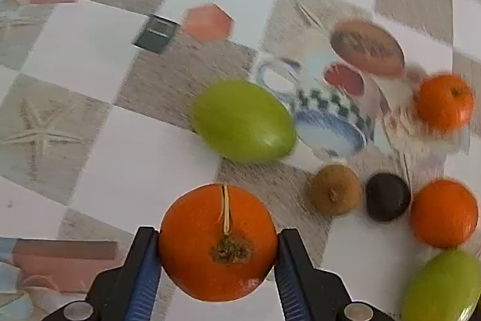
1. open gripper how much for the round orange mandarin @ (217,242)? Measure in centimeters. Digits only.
3.6
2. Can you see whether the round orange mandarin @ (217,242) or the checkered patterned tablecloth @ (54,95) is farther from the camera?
checkered patterned tablecloth
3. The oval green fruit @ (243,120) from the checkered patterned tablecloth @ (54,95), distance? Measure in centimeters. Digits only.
11.1
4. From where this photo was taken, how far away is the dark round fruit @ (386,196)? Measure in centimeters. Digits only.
18.6
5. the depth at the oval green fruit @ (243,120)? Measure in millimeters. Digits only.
178
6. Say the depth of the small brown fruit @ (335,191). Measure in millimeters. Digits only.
180
